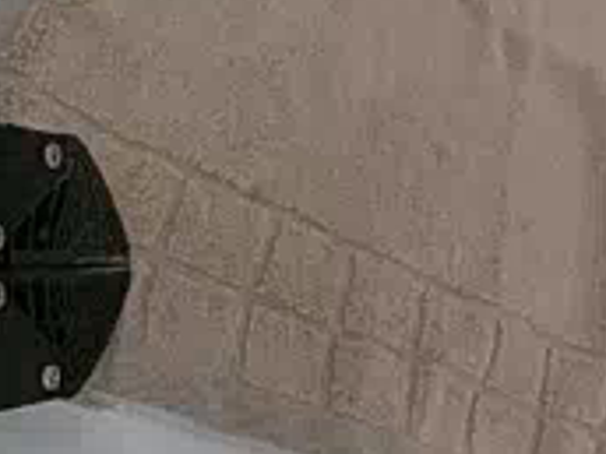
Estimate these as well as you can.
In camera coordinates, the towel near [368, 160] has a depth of 274 mm.
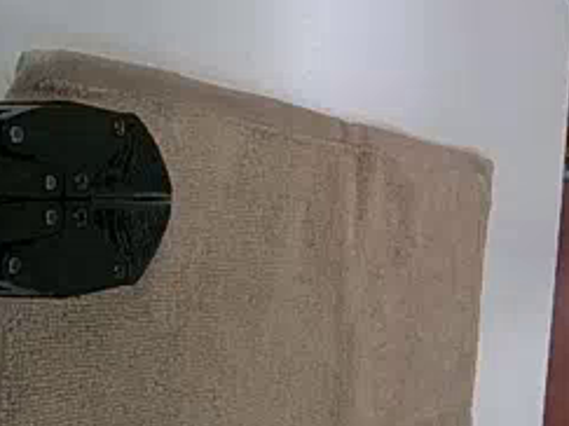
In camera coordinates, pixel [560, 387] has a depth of 2578 mm.
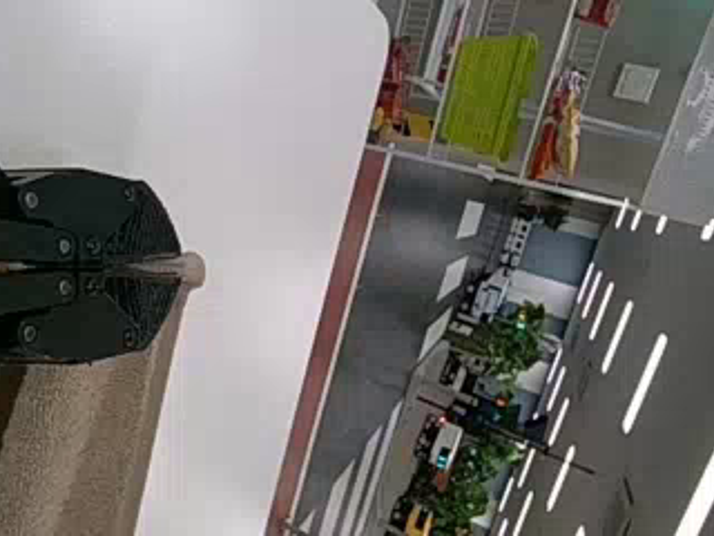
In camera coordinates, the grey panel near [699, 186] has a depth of 1426 mm.
